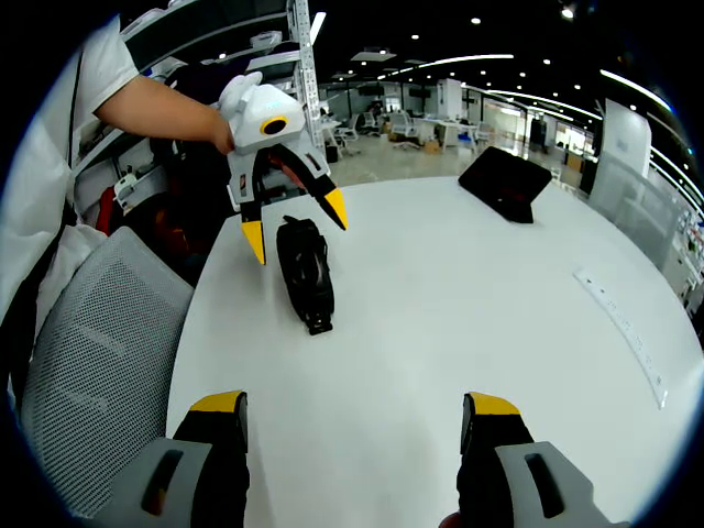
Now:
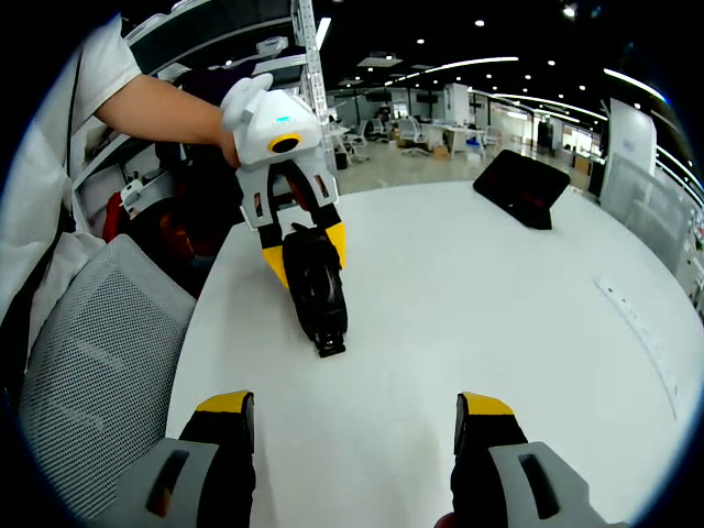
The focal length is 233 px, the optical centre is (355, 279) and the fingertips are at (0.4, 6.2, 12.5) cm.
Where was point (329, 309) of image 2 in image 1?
[318, 291]
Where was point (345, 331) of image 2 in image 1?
[332, 312]
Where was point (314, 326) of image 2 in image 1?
[304, 306]
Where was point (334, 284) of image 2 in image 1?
[322, 269]
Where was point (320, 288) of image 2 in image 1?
[310, 272]
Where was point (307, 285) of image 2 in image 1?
[298, 269]
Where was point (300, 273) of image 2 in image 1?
[292, 258]
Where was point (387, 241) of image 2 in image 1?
[374, 232]
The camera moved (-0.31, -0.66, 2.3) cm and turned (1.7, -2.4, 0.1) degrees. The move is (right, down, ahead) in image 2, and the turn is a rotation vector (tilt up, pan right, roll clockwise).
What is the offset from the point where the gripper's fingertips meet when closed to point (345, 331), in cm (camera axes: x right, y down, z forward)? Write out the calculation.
Same point in image 1: (332, 312)
Lens distortion: too large to triangulate
Depth ≈ 20.7 cm
Right of the camera = (x - centre x) * depth / focal length = (345 - 355) * 20.7 / 233 = -0.9 cm
Down from the camera = (y - centre y) * depth / focal length = (331 - 279) * 20.7 / 233 = 4.6 cm
From the fingertips = (right, down, depth) - fingertips = (-0.9, 4.6, 20.7) - (0.4, 6.2, 12.5) = (-1.3, -1.6, 8.2) cm
Would the fingertips close on that exact spot? no
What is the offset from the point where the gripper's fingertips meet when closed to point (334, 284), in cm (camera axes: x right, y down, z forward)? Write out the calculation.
Same point in image 1: (322, 269)
Lens distortion: small
Without the rotation = (322, 269) rotated by (-1.7, 2.4, -0.1) degrees = (332, 276)
Shift in y = 276 - 284 = -8 px, too small to triangulate
Depth ≈ 19.4 cm
Right of the camera = (x - centre x) * depth / focal length = (334 - 355) * 19.4 / 233 = -1.7 cm
Down from the camera = (y - centre y) * depth / focal length = (284 - 279) * 19.4 / 233 = 0.4 cm
From the fingertips = (right, down, depth) - fingertips = (-1.7, 0.4, 19.4) - (0.4, 6.2, 12.5) = (-2.1, -5.8, 6.9) cm
Would the fingertips close on that exact spot? no
